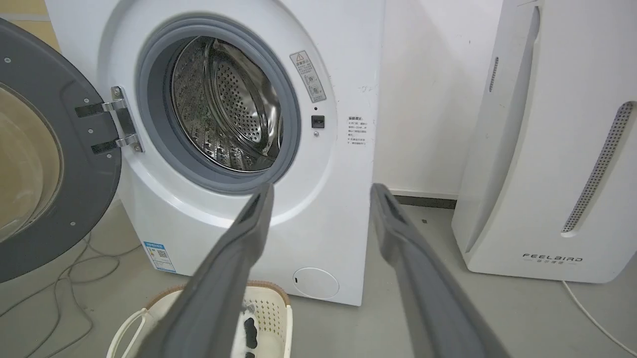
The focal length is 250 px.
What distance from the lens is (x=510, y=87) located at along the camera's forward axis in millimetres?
492

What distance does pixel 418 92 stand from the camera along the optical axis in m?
0.79

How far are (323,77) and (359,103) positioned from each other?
0.07 metres

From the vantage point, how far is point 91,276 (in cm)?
73.3

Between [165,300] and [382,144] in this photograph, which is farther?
[382,144]

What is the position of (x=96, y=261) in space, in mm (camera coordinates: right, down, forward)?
(-743, 286, 787)

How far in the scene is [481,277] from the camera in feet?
2.23

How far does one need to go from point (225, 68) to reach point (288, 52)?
518 mm

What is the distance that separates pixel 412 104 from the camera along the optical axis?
81.2 cm

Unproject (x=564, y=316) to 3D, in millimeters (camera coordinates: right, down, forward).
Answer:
(595, 340, 555)

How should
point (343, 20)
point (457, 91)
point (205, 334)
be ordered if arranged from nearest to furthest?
point (205, 334) → point (343, 20) → point (457, 91)

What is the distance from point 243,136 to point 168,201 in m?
0.39

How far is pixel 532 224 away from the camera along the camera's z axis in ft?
1.83

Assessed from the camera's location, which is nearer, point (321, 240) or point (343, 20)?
point (343, 20)

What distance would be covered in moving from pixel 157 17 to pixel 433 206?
1.01 m

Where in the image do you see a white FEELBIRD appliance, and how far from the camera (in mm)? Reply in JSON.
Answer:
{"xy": [547, 148], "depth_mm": 471}

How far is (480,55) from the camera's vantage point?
71.1 cm

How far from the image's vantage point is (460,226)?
753mm
